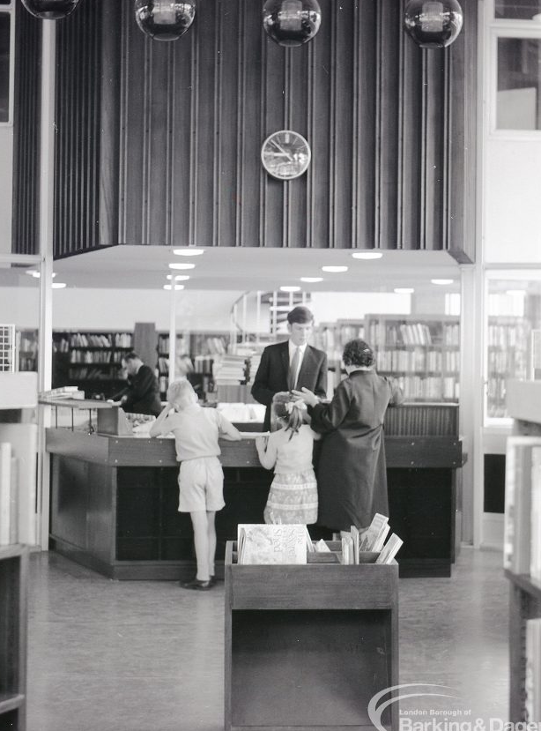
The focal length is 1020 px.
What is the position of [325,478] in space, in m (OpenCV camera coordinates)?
(0.35, 0.71, 6.48)

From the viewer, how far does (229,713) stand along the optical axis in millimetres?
3967

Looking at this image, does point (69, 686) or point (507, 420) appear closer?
point (69, 686)

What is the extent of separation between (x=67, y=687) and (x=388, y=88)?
505cm

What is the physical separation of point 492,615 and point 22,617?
158 inches

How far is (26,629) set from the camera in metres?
3.00

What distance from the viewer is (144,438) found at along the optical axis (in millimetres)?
7216

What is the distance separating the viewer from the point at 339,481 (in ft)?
21.1

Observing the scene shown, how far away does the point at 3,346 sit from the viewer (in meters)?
8.93

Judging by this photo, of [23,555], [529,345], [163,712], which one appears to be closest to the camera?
[23,555]

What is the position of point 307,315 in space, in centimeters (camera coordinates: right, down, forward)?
(26, -36, 720)

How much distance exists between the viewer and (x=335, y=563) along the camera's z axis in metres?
4.29

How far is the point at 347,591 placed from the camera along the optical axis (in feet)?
13.5

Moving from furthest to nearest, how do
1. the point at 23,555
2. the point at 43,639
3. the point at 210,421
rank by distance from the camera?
the point at 210,421 > the point at 43,639 > the point at 23,555

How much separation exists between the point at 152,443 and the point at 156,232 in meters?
1.64

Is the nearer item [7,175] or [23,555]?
[23,555]

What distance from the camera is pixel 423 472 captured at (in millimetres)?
7546

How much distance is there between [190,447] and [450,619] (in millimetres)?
2007

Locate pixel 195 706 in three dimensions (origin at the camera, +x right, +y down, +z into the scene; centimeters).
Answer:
(-34, 152, 460)

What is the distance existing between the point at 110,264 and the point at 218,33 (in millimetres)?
2568

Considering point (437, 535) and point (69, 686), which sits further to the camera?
point (437, 535)

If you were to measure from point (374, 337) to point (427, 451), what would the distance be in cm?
236

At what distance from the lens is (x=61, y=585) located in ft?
23.0
